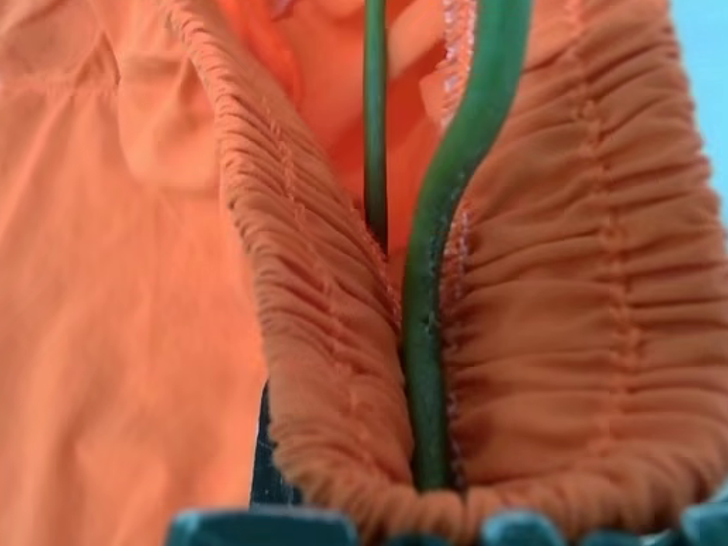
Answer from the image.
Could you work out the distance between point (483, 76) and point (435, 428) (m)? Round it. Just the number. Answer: 0.05
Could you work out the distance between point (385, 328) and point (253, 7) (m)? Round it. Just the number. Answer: 0.11
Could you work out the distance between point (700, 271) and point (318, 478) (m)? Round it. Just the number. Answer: 0.06
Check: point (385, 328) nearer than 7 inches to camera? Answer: yes
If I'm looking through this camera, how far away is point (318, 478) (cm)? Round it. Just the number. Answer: 6
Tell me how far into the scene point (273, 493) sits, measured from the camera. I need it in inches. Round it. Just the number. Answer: 3
